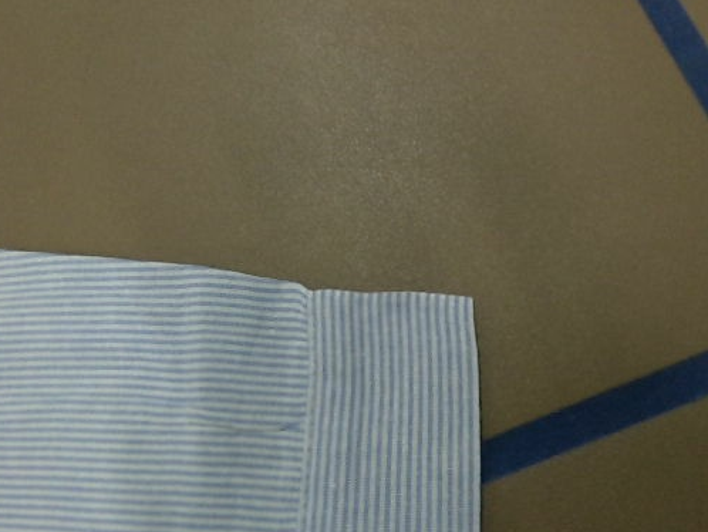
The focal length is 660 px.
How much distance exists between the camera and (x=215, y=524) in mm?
169

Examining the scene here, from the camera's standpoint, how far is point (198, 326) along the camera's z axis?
0.603 feet

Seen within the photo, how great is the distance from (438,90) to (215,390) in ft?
0.346

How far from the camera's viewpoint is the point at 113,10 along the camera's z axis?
0.226 meters

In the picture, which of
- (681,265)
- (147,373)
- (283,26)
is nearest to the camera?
(681,265)

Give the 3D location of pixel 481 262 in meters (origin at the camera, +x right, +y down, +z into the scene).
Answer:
(0.034, -0.001, 0.175)

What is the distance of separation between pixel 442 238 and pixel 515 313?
29mm

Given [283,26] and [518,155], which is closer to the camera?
[518,155]

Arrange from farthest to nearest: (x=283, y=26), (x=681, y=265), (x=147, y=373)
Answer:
1. (x=283, y=26)
2. (x=147, y=373)
3. (x=681, y=265)

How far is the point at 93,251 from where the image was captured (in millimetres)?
202

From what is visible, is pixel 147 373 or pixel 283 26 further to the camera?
pixel 283 26

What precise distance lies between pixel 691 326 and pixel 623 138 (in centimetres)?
5.4

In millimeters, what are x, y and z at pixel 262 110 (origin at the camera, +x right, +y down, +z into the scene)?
(-28, -47, 203)

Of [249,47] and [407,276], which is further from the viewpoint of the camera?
[249,47]

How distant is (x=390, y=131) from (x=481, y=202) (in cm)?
3.5

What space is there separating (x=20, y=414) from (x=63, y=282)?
3.9 cm

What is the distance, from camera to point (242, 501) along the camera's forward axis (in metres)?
0.169

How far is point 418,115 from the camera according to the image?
7.52 inches

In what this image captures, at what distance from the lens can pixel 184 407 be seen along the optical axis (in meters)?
0.179

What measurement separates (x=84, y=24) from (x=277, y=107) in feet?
0.255

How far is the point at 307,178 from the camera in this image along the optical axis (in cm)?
19.3

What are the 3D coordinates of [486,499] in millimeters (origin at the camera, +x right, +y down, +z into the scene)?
(33, 58, 158)

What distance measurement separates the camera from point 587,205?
17.3cm
